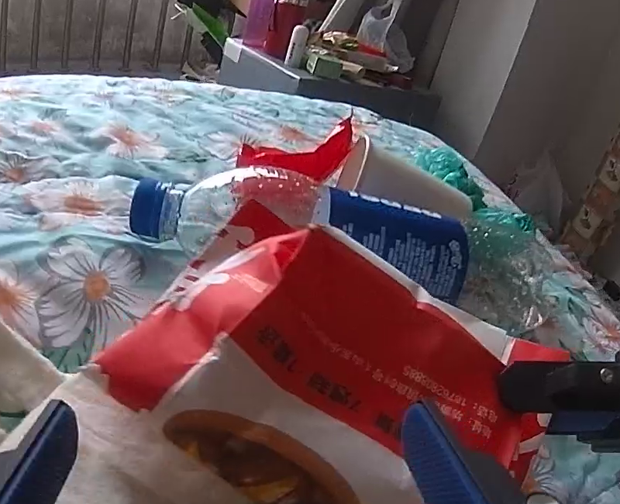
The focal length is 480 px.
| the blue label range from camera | 24 cm |
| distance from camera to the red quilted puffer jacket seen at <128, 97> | red quilted puffer jacket not visible |
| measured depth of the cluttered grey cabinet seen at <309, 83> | 106 cm |
